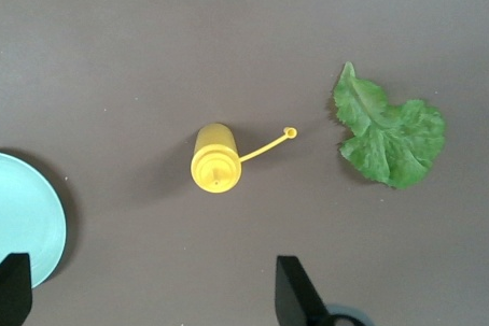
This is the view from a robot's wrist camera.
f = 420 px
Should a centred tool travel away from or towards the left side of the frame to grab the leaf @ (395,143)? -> away from
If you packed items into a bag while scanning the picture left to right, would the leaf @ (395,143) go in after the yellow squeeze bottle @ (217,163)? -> yes
